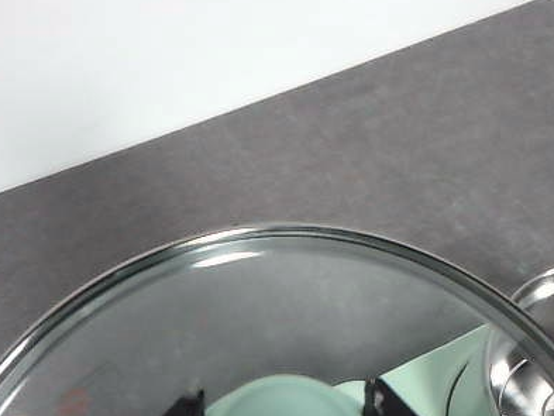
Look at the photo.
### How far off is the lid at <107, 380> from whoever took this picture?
Approx. 6.6 in

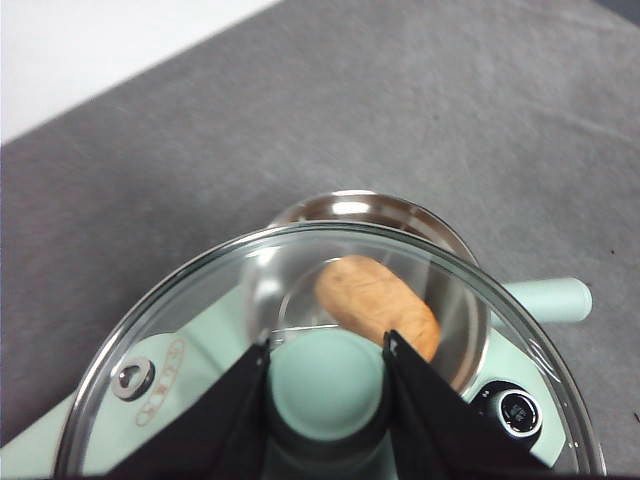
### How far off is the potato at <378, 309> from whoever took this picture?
Approx. 7.4 in

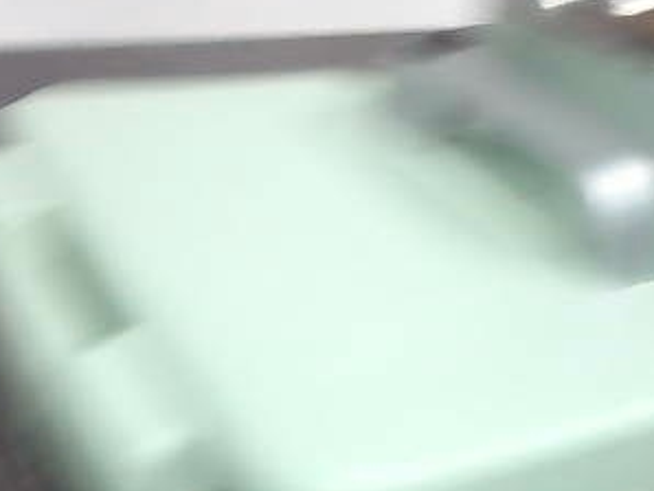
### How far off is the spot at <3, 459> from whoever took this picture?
Approx. 13.4 in

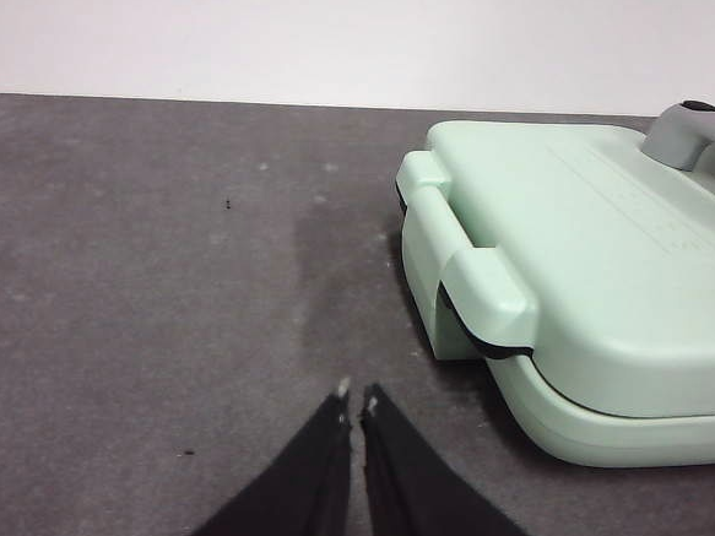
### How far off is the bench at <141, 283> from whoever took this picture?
Approx. 14.0 in

